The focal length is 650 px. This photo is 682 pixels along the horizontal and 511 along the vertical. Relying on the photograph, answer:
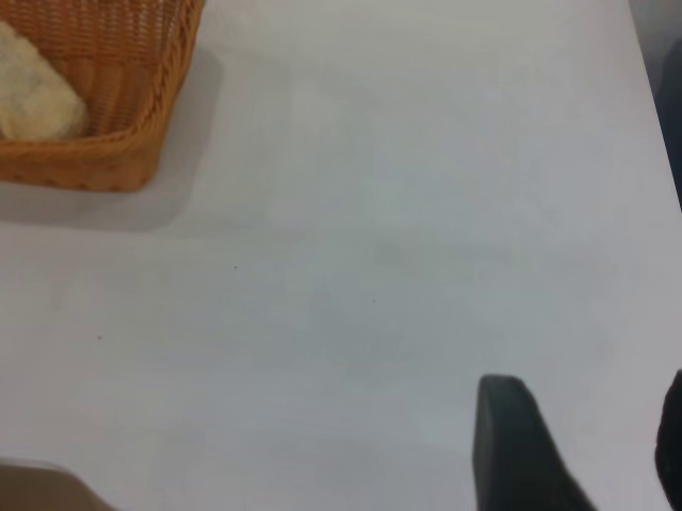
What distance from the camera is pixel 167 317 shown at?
0.45 meters

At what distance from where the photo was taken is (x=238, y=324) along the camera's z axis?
45.5 cm

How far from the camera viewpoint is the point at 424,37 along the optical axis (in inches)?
24.63

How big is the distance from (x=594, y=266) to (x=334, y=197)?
8.31 inches

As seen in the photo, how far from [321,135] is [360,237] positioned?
0.11 m

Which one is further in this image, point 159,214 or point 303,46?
point 303,46

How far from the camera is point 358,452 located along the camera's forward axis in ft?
1.37

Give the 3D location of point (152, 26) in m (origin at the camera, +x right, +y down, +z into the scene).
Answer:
(-0.150, -0.194, 0.538)

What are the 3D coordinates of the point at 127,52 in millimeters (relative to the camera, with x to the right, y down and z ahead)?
(-176, -176, 553)

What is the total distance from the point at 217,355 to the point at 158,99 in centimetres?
17.7

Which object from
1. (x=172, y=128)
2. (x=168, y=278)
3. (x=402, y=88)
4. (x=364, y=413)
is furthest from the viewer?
(x=402, y=88)

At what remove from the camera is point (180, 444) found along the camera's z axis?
411 mm

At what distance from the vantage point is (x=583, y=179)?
0.56 meters

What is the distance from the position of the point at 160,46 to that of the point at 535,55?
1.142 ft

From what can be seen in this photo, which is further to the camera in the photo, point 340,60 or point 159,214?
point 340,60

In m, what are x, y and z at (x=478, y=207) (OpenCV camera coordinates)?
(0.117, -0.044, 0.529)

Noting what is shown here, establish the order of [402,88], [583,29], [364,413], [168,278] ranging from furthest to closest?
[583,29]
[402,88]
[168,278]
[364,413]

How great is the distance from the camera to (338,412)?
0.43 metres

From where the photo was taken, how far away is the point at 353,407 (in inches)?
17.07

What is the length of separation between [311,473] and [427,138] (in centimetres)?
29.9

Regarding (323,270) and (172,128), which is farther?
(172,128)

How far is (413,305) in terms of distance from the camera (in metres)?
0.48

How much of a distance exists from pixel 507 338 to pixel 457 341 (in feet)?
0.12
